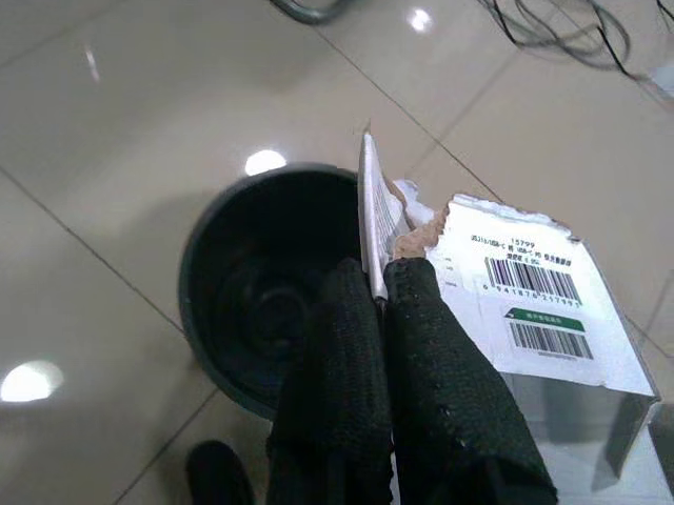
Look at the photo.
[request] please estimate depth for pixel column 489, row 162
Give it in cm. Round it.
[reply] 82 cm.
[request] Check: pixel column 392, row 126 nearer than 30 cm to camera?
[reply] Nope.
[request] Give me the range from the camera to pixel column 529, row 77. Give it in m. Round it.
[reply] 0.91 m.
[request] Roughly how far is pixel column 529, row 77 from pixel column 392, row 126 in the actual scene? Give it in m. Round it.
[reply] 0.37 m.
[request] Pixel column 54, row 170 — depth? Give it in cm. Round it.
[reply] 59 cm.
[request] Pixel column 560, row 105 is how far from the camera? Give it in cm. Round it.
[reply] 92 cm.
